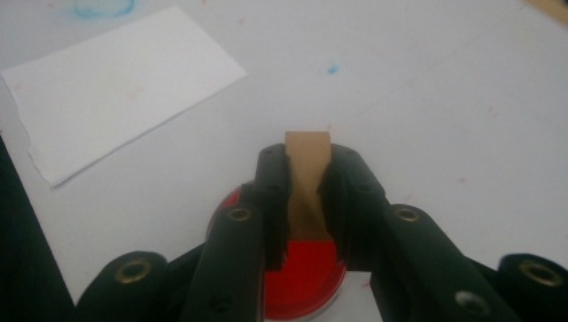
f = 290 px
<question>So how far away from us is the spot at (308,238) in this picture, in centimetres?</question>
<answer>In this image, the depth of the spot at (308,238) is roughly 9.3 cm.</answer>
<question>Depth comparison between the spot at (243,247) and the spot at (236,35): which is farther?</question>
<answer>Between the spot at (243,247) and the spot at (236,35), the object deeper in the scene is the spot at (236,35).</answer>
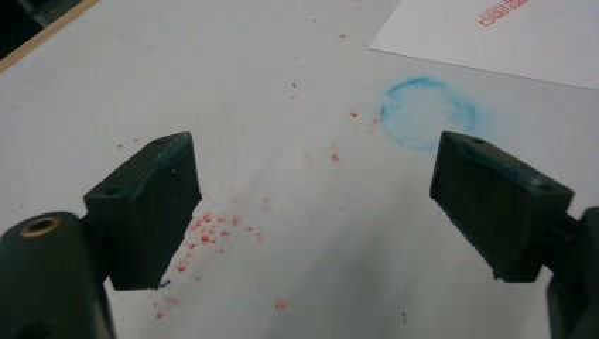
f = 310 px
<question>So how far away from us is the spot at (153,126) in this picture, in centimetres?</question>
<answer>In this image, the depth of the spot at (153,126) is roughly 21.0 cm.</answer>
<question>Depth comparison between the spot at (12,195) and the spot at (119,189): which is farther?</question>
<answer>Between the spot at (12,195) and the spot at (119,189), the object deeper in the scene is the spot at (12,195).</answer>
